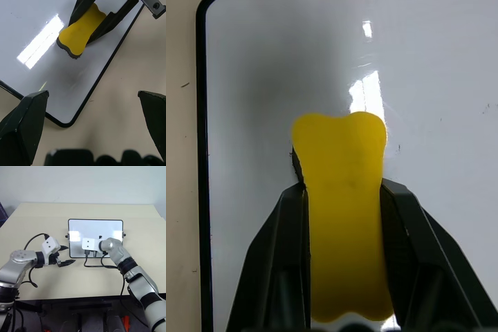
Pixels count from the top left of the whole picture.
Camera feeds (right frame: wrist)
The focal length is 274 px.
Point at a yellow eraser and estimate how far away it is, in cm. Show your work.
Pixel: (340, 207)
Edges: (338, 117), (346, 313)
Apparent size = sqrt((346 - 338)**2 + (313 - 117)**2) = 196 px
Real size ~ 6.0 cm
Distance from the camera = focal length * real size / apparent size = 274 * 6.0 / 196 = 8.4 cm
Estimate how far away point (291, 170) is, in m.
0.115
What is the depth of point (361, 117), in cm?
9.1
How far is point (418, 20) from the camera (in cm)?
12.0
